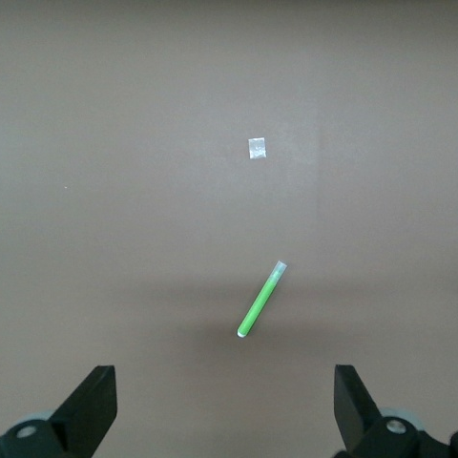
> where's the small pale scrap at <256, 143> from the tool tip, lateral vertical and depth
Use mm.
20 mm right, 161 mm up, 403 mm forward
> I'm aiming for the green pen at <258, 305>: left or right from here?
right
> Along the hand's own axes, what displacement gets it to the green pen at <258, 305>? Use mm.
23 mm right, 83 mm down, 393 mm forward
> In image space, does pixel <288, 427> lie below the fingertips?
yep
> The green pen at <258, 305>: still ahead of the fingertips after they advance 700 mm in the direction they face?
nope
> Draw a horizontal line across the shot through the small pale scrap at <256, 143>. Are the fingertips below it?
yep
